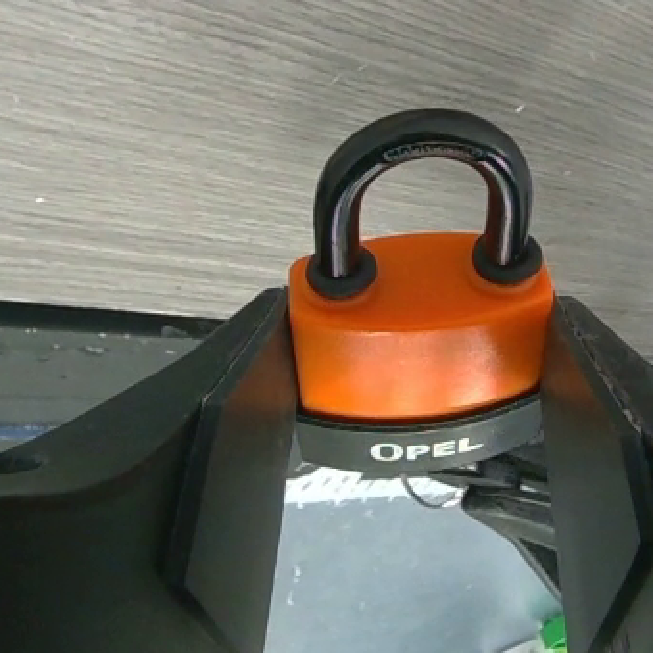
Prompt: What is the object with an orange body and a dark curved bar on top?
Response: It is a padlock.

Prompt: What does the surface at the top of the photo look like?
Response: Grey with a wood-grain pattern.

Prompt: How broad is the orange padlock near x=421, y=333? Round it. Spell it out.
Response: Four centimetres

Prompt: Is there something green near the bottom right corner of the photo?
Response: Yes, a small part of something green.

